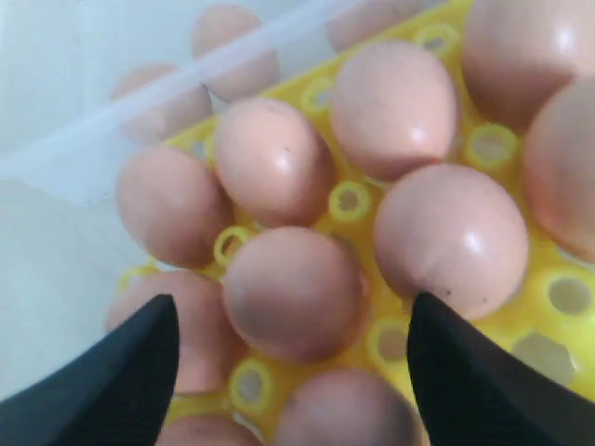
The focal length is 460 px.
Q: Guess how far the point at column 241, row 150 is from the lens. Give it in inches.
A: 6.1 inches
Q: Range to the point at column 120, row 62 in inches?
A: 12.9 inches
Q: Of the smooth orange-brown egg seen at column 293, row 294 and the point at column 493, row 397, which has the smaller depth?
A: the point at column 493, row 397
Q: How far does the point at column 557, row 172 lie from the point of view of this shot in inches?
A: 4.6 inches
